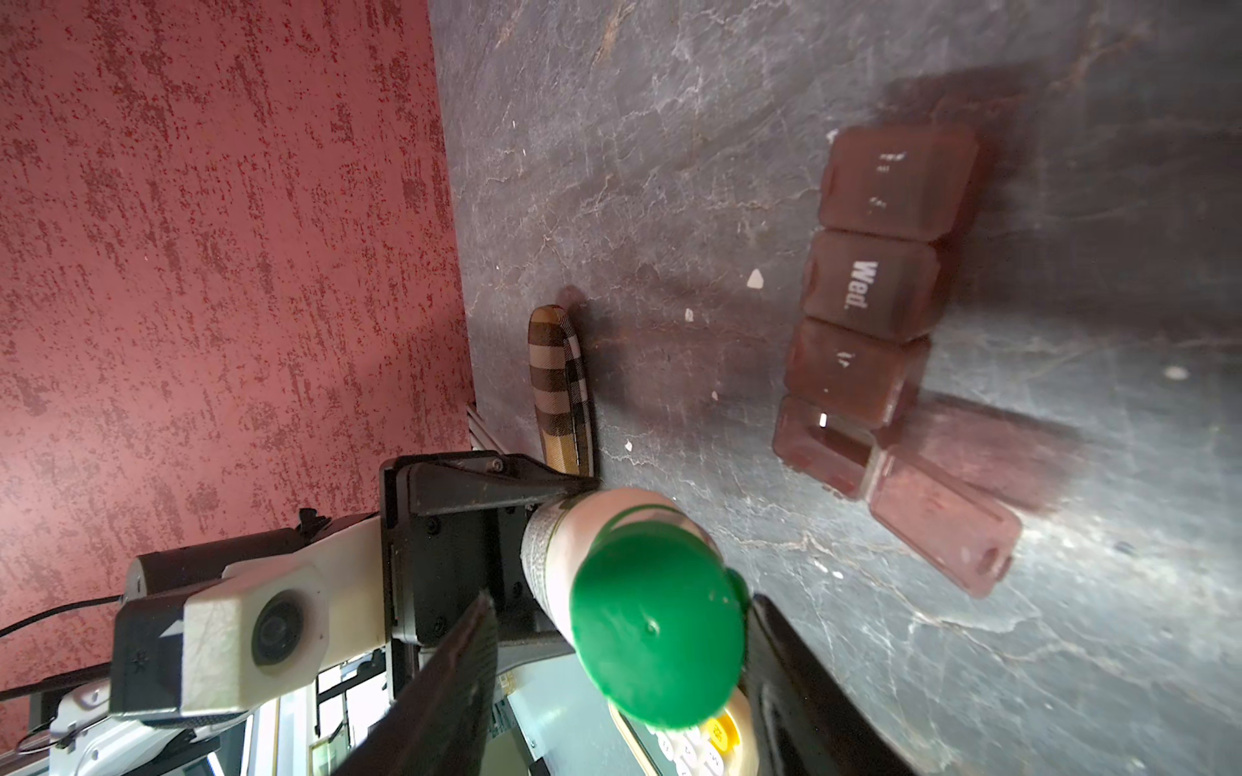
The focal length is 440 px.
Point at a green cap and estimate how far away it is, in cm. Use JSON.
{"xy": [657, 615], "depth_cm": 8.1}
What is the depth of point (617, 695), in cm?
8.5
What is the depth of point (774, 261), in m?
0.192
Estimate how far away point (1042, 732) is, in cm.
14.1
